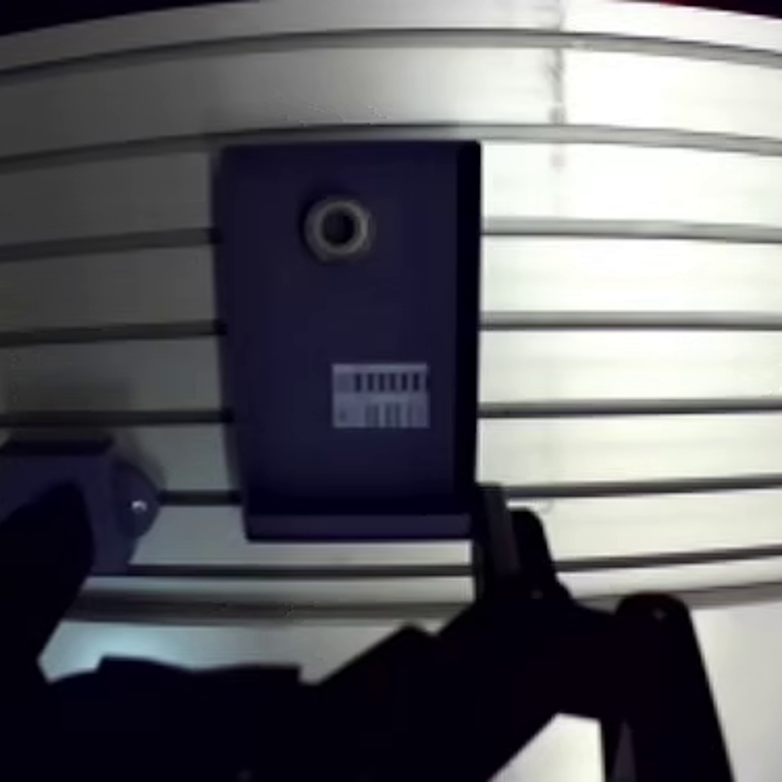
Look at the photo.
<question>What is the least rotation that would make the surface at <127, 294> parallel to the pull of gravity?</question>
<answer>~90 deg</answer>
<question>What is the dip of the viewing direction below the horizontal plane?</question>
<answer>~72 deg</answer>
